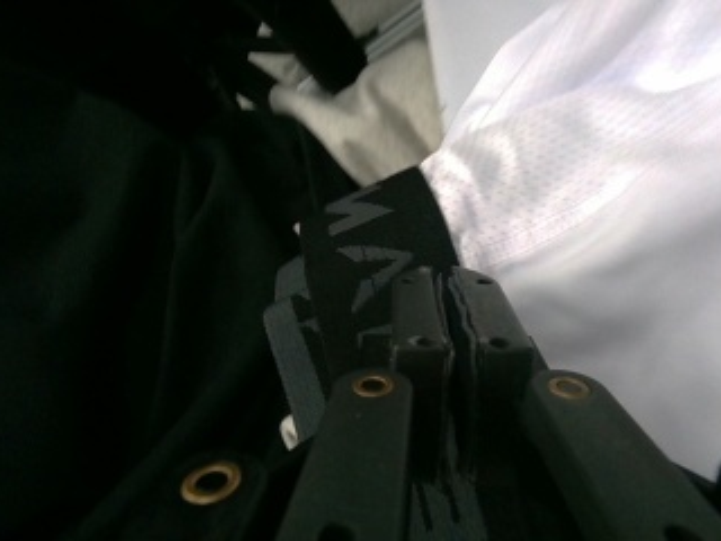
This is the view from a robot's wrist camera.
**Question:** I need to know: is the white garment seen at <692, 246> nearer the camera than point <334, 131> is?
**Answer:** yes

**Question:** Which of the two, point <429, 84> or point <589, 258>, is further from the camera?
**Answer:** point <429, 84>

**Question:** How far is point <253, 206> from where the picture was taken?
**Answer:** about 0.272 m

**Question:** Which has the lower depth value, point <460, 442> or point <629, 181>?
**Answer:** point <460, 442>

